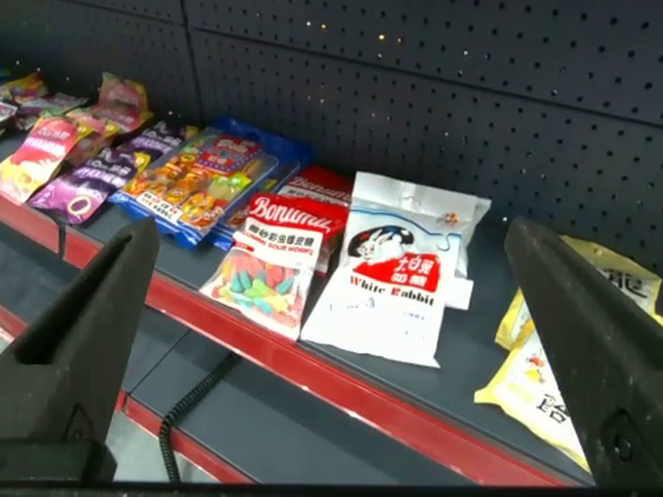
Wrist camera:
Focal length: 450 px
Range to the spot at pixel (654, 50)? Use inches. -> 17.1 inches
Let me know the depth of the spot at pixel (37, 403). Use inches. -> 2.6 inches
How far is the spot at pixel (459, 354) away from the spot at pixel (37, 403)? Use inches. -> 17.5 inches
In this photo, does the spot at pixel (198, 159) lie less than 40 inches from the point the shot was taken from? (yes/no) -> Yes
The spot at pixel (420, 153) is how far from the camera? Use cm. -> 61.4 centimeters
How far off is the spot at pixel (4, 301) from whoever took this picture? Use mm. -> 975 millimeters
